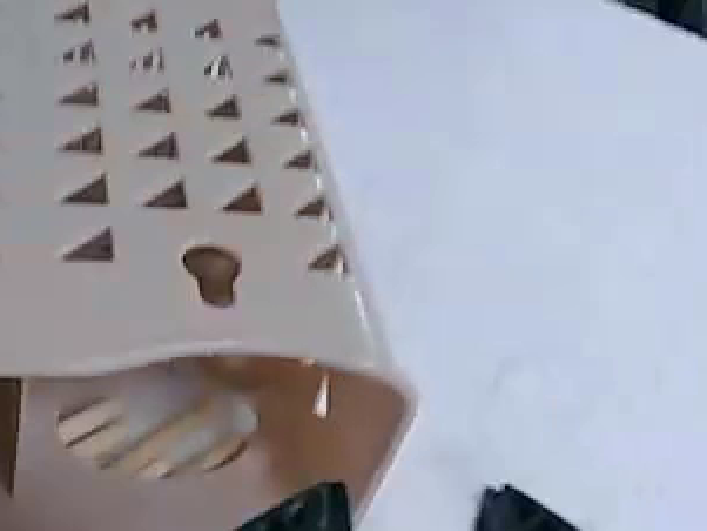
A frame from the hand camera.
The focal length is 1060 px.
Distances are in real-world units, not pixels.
(1) Say how far the point at (510, 158) is from the point at (466, 379). Roughly is fine. Tell me briefly.
Solution: I get 108 mm.
(2) For this image, determine the depth of the point at (691, 78). Roughly is fine. Tell me briefly.
Solution: About 467 mm from the camera.
(3) At what distance from the camera does the point at (466, 379) appear? Roughly is fine. Tell me briefly.
Solution: The point at (466, 379) sits about 331 mm away.
(4) If I'm looking through this camera, how far away is the point at (663, 395)? Roughly is fine. Tell me briefly.
Solution: Estimated at 348 mm.
